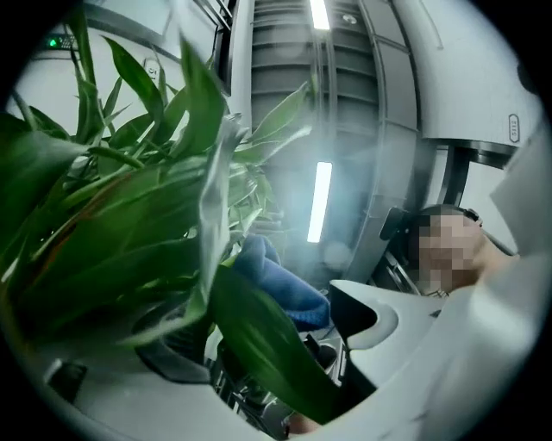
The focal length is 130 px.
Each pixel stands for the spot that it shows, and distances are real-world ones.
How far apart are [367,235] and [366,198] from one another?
2.057ft

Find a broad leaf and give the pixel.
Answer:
(268,345)

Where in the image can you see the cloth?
[280,285]

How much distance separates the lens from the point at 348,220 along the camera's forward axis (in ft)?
7.06

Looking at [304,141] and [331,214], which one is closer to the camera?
[304,141]

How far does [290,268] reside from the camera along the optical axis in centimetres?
281.9

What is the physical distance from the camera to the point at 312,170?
189.4cm

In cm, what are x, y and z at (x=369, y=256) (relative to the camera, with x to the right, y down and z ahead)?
(163.1, 64.0, 195.7)

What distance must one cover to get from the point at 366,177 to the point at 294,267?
225.2cm

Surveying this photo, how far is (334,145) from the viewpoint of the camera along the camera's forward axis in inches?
63.72

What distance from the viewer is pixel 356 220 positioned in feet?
6.96

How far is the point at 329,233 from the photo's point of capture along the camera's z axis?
232.3 cm

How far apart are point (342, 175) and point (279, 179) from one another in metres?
1.00

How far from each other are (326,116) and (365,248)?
2146 millimetres

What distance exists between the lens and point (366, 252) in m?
1.94

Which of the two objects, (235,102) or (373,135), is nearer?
(235,102)

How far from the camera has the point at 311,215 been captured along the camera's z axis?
1897mm

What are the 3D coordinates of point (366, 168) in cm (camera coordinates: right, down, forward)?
(142.0, -80.8, 172.6)
